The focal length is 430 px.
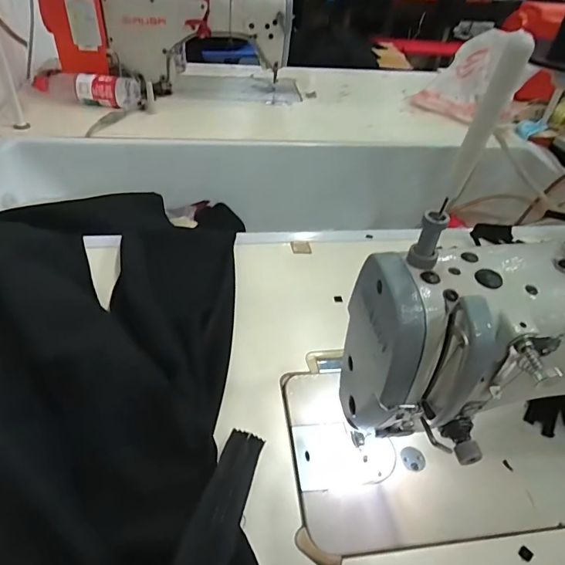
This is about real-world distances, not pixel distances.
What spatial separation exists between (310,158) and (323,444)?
0.67m

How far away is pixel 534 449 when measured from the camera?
426 mm

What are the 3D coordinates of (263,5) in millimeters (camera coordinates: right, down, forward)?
(-43, -634, 984)

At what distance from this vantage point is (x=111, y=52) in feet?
3.22

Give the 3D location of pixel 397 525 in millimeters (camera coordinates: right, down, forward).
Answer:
(101, 213, 378)

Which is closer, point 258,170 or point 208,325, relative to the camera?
point 208,325

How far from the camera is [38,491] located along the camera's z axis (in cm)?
31.6

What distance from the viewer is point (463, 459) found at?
0.29 meters

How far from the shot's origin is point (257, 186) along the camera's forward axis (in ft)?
3.18

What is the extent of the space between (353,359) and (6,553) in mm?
275

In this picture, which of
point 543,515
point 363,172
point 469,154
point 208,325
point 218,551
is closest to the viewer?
point 469,154

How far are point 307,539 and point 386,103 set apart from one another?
106.1 cm

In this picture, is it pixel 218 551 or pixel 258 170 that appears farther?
pixel 258 170

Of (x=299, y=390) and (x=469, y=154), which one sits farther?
(x=299, y=390)

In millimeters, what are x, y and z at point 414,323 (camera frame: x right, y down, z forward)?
(78, 24, 254)

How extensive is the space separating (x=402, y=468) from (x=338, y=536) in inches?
3.45

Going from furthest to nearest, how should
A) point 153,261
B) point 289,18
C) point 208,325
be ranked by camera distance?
1. point 289,18
2. point 153,261
3. point 208,325

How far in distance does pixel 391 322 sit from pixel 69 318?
35.1 cm

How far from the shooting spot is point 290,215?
3.330 ft

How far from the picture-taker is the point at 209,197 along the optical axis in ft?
3.10

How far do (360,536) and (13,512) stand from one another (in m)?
0.27

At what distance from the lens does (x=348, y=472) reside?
404 millimetres

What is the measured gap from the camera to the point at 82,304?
49.0 cm
